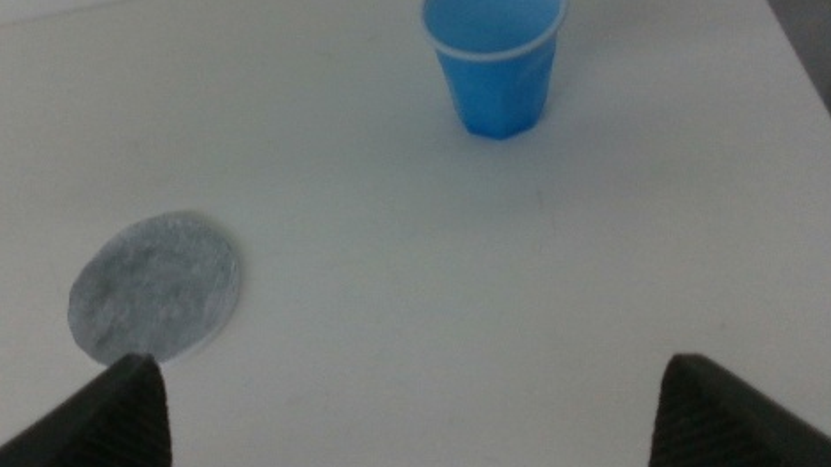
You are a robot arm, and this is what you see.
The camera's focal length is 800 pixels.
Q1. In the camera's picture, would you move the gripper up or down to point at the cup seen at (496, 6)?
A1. up

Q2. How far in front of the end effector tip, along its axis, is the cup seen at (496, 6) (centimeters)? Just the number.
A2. 31.8

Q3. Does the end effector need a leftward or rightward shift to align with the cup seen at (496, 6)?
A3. right

